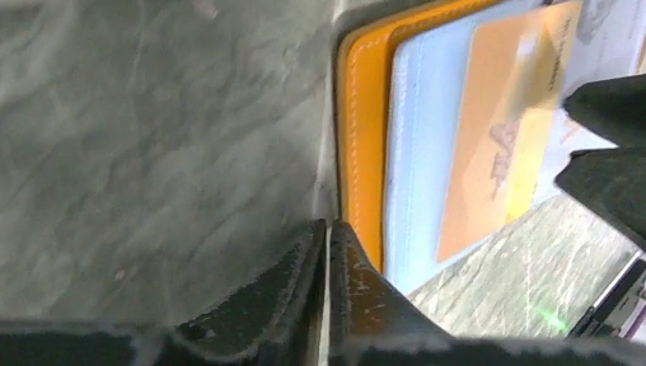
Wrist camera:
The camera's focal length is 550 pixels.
Tell me the distance from the camera to the point at [28, 301]. In inches, please. A rough figure will do. Just the number.
4

The point at [185, 61] — depth, in inches? A rough figure will do. Just the number.
4

Depth check: which is nearer the camera, the point at [599, 179] or the point at [261, 339]?
point at [261, 339]

Estimate depth: the point at [345, 31]. In inches, please. A rough figure will do. Just the number.
5

